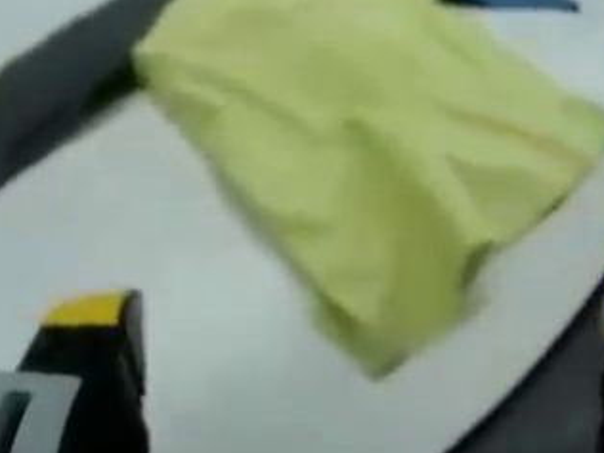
* **the shirt located at x=354, y=107 observed depth (millimeters):** 253
* **pixel x=413, y=310 / the shirt located at x=354, y=107 distance (millimeters):** 137
* **pixel x=396, y=293 z distance from camera (millimeters):** 190
* **distance camera to pixel x=364, y=155 (millimeters):** 233
* **pixel x=86, y=182 camera depth (millimeters):** 213
* **pixel x=406, y=230 depth (millimeters):** 201
* **pixel x=413, y=310 observed depth (millimeters):** 185
